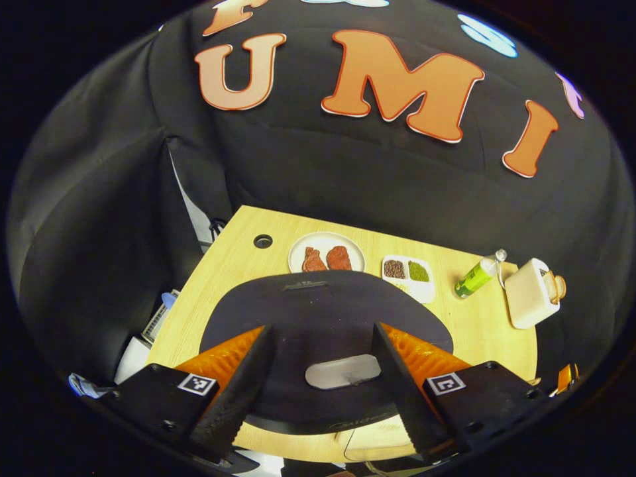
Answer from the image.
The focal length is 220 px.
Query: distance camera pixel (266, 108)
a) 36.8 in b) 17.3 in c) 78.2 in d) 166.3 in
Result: b
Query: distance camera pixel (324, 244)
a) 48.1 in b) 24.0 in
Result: b
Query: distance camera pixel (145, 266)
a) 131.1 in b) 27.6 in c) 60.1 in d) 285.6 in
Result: b
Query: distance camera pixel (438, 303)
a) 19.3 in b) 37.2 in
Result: a
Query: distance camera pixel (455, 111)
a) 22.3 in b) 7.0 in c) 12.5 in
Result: c
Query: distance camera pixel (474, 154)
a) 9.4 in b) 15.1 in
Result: b
